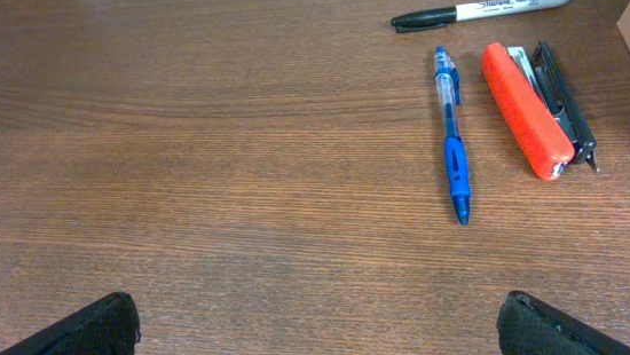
Which is nearest the camera out of the surface at (x=565, y=350) and the surface at (x=214, y=215)? Return JSON.
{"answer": "surface at (x=565, y=350)"}
At what distance from the camera does the surface at (x=9, y=88) appear (mm)? A rough figure will do. Return JSON.
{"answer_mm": 354}
Figure out whether the surface at (x=222, y=354) or the surface at (x=243, y=86) is nearer the camera. Return JSON.
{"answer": "surface at (x=222, y=354)"}
How long would a straight line from the surface at (x=565, y=350) to the surface at (x=590, y=176) be (mm)? A rough figure will do. Return JSON.
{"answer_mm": 182}
How much is the distance from the surface at (x=214, y=215) to the surface at (x=222, y=354) (mm)? A rough figure will do. Return JSON.
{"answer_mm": 83}
What distance separates the surface at (x=590, y=176) from the camera (mm)? A rough figure will do. Return JSON.
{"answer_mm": 210}
From the camera, how far is the surface at (x=337, y=320) (mm)? A rough figure will do. Return JSON.
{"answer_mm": 192}
how far between the surface at (x=243, y=86) and the surface at (x=9, y=88)
I need it in mm. A rough figure will do. Return JSON.
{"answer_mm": 237}
